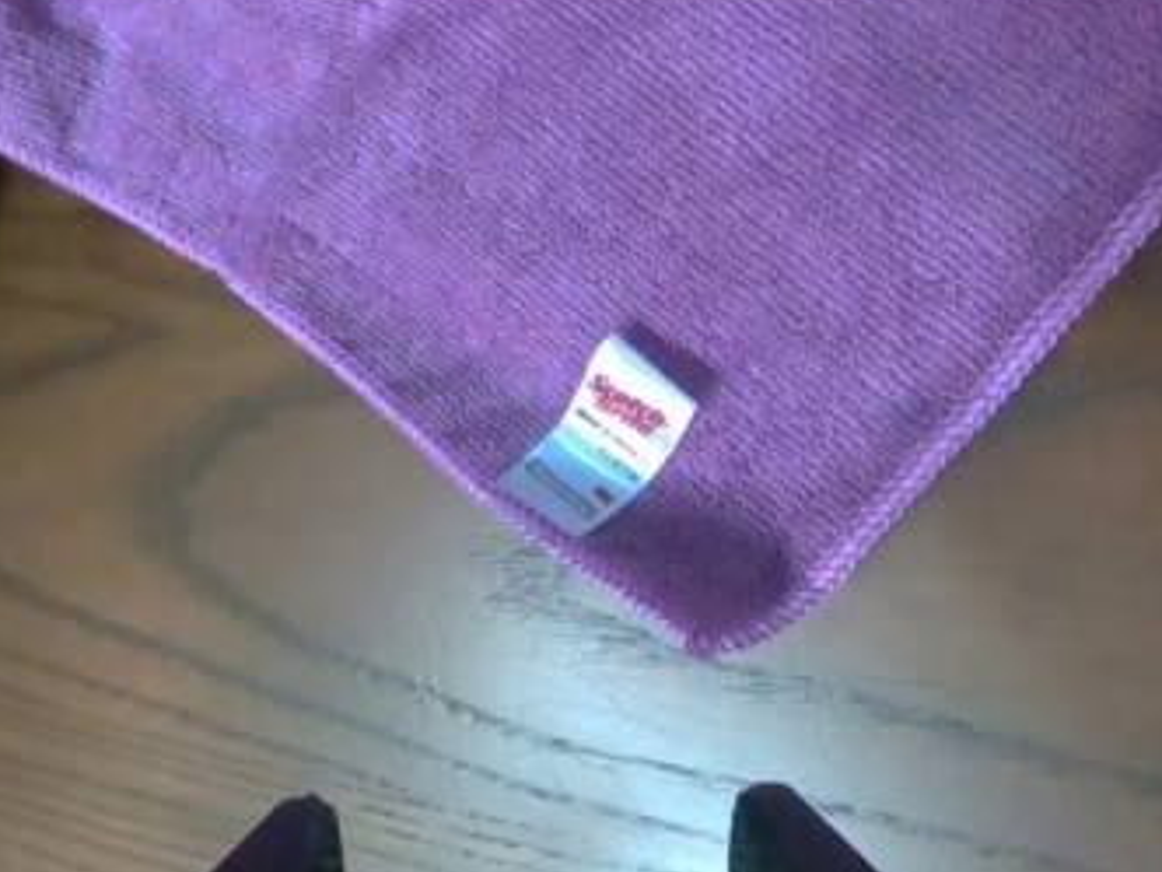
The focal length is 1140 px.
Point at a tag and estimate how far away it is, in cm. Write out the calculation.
Pixel: (582, 471)
Edges: (546, 520), (656, 371)
Size in the image = sqrt((656 - 546)**2 + (520 - 371)**2) = 185 px
Real size ~ 3.3 cm
Depth = focal length * real size / size in the image = 1140 * 3.3 / 185 = 20.3 cm
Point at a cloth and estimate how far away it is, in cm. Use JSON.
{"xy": [761, 103], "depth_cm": 19.6}
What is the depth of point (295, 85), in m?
0.229
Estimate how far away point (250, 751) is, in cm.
25.9
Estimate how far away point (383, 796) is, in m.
0.245
